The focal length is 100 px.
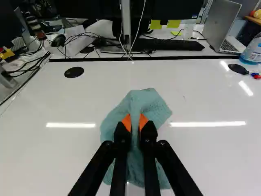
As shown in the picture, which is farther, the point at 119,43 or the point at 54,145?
the point at 119,43

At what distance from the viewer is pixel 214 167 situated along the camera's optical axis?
234mm

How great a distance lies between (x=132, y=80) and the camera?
43.0cm

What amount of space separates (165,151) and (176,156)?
0.012m

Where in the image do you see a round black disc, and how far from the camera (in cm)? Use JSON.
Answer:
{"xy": [73, 72], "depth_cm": 45.6}

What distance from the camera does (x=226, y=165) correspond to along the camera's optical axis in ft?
0.773

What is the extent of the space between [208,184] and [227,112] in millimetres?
243

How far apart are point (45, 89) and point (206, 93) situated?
63.9cm

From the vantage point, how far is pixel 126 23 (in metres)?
0.473

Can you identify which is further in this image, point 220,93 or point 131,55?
point 131,55

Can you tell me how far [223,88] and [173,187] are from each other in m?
0.474

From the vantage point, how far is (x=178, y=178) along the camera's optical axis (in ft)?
0.281

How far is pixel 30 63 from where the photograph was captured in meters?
0.560

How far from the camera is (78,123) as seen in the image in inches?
11.74

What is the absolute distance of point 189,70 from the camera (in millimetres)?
480

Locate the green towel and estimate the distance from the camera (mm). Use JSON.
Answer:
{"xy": [148, 101], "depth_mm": 189}

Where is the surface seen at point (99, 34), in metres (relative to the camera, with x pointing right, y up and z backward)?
(-0.224, 0.429, -0.619)

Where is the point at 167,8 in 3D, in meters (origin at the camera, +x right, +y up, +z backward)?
(0.172, 0.473, -0.486)

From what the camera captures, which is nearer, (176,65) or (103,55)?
(176,65)
